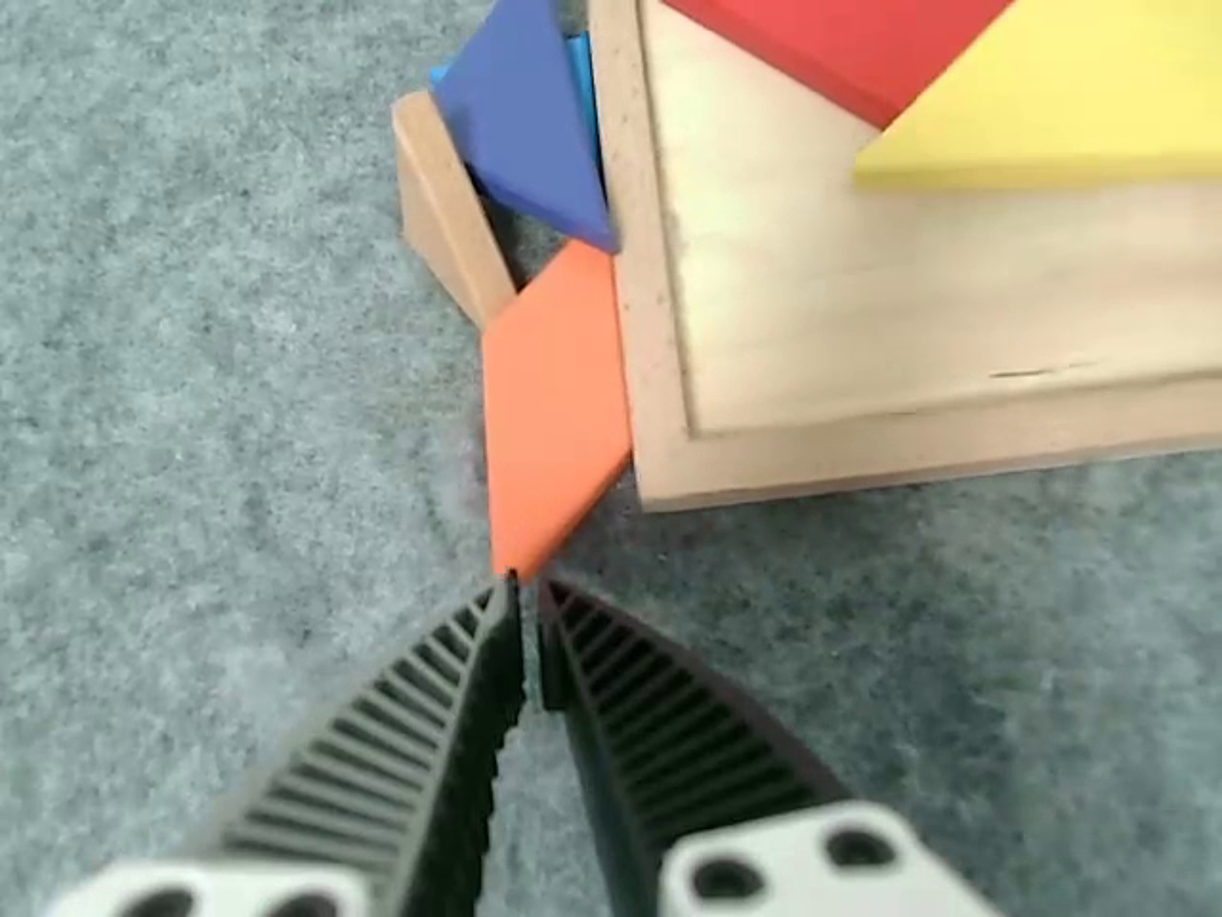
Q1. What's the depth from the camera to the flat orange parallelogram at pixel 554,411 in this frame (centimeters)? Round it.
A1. approximately 14cm

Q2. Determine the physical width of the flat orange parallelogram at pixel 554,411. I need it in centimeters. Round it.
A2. approximately 2cm

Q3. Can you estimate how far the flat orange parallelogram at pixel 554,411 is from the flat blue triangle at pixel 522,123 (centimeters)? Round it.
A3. approximately 5cm

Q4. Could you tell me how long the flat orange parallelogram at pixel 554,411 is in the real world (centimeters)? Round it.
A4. approximately 5cm

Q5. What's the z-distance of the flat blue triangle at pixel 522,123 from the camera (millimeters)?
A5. approximately 150mm

